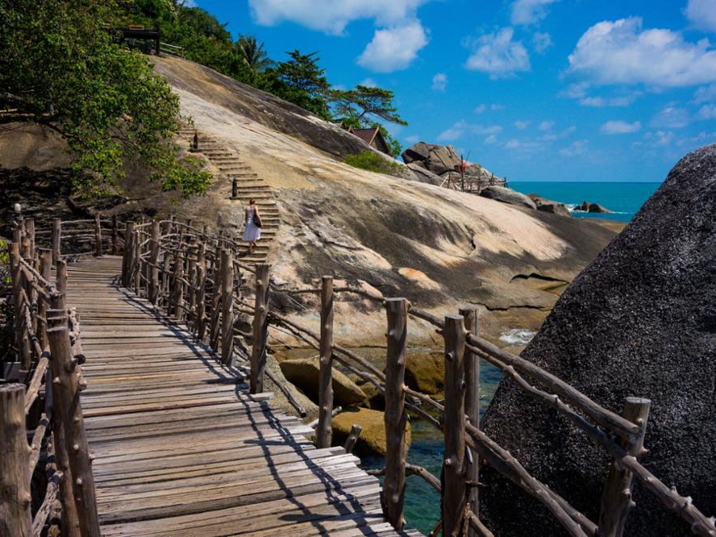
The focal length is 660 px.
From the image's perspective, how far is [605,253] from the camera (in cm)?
622

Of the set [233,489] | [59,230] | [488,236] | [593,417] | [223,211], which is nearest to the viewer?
[593,417]

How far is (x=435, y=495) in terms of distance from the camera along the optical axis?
10.5 meters

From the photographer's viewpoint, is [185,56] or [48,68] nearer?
[48,68]

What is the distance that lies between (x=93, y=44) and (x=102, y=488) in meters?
15.6

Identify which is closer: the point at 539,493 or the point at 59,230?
the point at 539,493

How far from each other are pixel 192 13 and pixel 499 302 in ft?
150

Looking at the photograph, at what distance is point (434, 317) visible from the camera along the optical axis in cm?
483

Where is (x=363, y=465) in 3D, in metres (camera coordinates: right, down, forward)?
(0.08, 3.15, 10.52)

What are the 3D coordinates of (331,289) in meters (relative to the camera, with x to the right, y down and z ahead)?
(-0.25, 0.21, 6.35)

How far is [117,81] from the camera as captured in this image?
18.6 metres

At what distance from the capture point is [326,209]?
21.5 meters

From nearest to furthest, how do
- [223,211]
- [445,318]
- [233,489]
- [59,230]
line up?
[445,318], [233,489], [59,230], [223,211]

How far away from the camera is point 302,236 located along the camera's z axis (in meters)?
19.9

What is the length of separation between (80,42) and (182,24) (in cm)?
3514

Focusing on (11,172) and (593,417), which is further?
(11,172)

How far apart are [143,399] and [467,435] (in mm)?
4175

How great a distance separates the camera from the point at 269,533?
14.6 feet

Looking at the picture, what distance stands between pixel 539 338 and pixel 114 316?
26.0ft

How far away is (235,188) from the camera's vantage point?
20.8m

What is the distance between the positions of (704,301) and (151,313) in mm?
9404

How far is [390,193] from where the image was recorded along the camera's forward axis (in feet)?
80.8

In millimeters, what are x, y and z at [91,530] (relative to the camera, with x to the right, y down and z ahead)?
(-1535, 1512, 3799)
